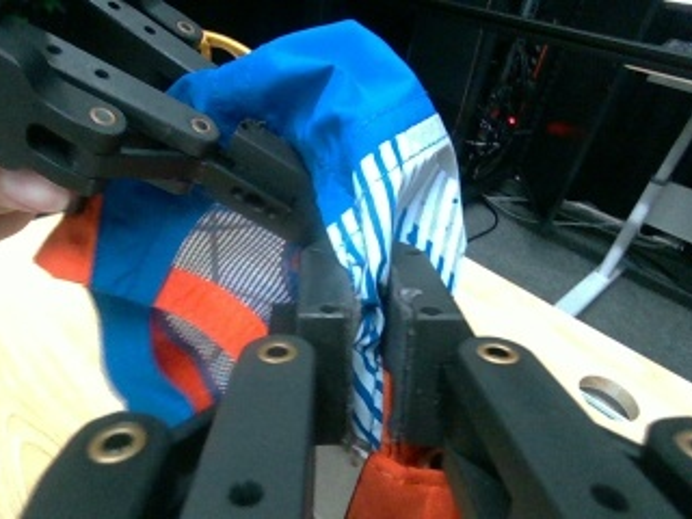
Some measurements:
Seen from the camera, of the spot at (461, 158) and the spot at (630, 405) the further one is the spot at (461, 158).
Of the spot at (1, 145) and the spot at (589, 264), the lower depth value goes to the spot at (1, 145).
In terms of distance to the camera, between the spot at (621, 355) and the spot at (556, 273) the larger belongs to the spot at (556, 273).
From the lens, the spot at (556, 180) is about 1.70 metres away.
Going straight from the spot at (630, 405) to the spot at (556, 180) covers 1.41 metres.
